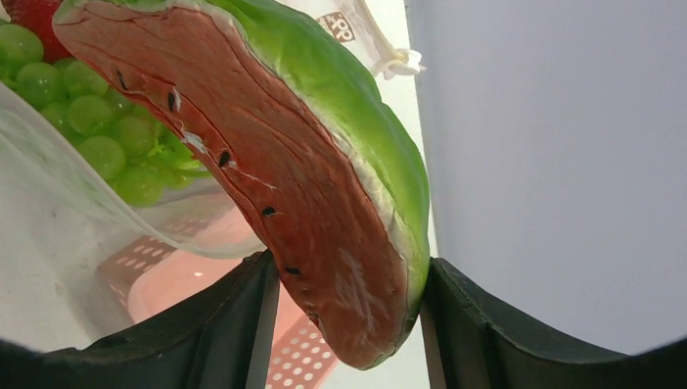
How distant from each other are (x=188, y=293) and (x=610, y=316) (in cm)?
62.2

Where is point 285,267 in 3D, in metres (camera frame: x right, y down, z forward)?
(-0.017, 0.022, 0.125)

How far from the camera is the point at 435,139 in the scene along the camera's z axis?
2.433ft

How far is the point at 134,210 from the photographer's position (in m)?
0.190

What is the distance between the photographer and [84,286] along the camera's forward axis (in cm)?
33.1

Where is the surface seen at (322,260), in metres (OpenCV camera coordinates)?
(-0.006, 0.018, 0.118)

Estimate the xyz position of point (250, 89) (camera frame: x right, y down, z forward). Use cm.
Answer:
(-2.2, -2.4, 10.0)

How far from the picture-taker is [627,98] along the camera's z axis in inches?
21.02

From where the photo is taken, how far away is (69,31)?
0.373 ft

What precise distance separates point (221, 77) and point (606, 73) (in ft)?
1.934

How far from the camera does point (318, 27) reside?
0.109m

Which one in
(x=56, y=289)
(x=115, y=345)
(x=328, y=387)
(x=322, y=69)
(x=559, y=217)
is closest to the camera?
(x=115, y=345)

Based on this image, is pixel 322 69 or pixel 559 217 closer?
pixel 322 69

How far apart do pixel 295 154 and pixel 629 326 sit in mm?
726

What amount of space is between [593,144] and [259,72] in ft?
1.991

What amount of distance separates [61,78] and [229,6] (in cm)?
13.5

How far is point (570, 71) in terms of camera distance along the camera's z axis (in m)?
0.567

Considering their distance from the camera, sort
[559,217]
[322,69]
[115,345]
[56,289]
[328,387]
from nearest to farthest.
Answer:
[115,345], [322,69], [56,289], [328,387], [559,217]

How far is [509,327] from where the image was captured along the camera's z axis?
0.247ft

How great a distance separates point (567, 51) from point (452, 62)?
0.170 m

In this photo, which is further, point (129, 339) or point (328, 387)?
point (328, 387)

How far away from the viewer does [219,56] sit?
99 millimetres

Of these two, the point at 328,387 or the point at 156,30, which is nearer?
the point at 156,30
